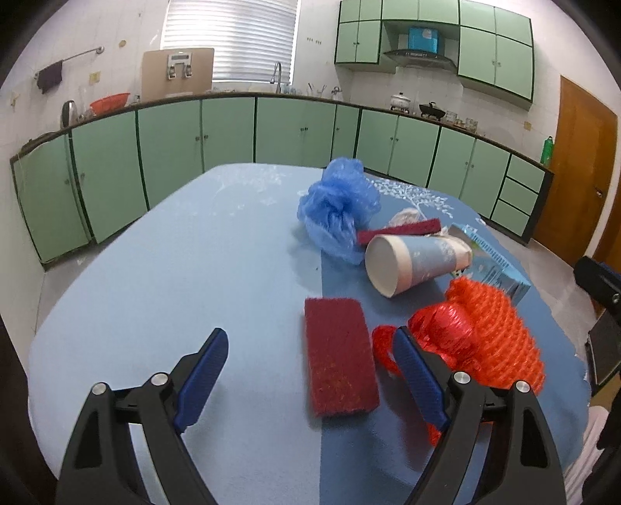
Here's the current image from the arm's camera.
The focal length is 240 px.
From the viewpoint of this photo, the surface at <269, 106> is 148.8 cm away.
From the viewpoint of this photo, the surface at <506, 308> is 13.8 cm away.
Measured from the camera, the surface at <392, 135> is 209.4 cm away.
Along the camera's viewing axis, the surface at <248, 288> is 19.5 cm out.
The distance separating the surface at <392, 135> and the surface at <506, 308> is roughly 247.9 cm.
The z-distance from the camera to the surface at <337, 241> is 21.6 cm.
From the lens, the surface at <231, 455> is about 9.2 cm away.
